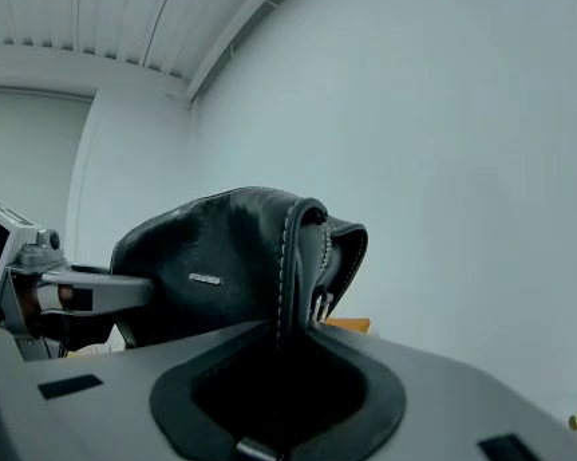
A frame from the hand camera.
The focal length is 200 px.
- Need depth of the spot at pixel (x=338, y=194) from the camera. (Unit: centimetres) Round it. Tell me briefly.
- 59 centimetres, roughly.
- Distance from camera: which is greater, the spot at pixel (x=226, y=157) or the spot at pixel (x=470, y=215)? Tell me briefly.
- That's the spot at pixel (x=226, y=157).
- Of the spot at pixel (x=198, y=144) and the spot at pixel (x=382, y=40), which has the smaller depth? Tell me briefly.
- It looks like the spot at pixel (x=382, y=40) is nearer.
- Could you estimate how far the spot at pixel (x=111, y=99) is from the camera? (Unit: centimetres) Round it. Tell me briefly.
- Depth: 124 centimetres.
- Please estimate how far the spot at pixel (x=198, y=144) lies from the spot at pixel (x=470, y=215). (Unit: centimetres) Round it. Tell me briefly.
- Somewhere around 177 centimetres.
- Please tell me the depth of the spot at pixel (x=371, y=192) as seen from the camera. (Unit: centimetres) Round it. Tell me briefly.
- Depth: 51 centimetres.
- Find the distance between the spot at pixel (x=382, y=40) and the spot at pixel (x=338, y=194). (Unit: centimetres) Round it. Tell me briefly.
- That's roughly 52 centimetres.
